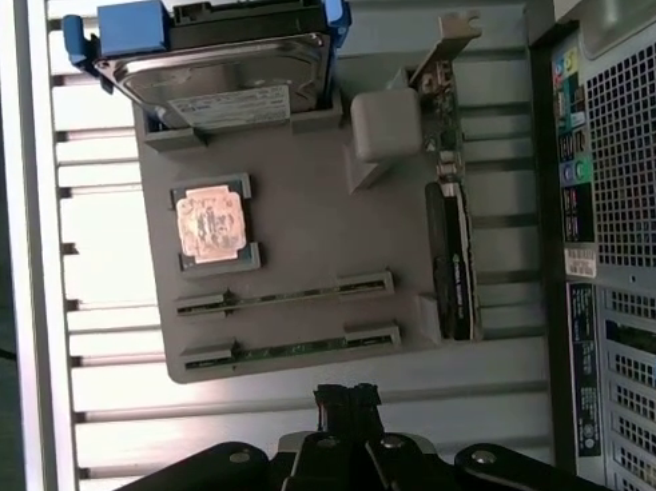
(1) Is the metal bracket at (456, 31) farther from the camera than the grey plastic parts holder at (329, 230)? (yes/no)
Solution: No.
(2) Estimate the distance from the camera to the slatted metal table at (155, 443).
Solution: 36.8 cm.
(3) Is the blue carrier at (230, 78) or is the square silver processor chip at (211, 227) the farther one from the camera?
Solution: The square silver processor chip.
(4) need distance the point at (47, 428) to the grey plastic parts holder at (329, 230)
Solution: 24.4 cm.
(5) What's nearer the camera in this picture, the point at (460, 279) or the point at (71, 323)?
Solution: The point at (460, 279).
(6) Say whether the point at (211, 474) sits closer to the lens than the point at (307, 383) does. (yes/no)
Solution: Yes.
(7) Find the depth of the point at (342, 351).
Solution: 34.1 cm.
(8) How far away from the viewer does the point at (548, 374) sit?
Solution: 36.5 cm.
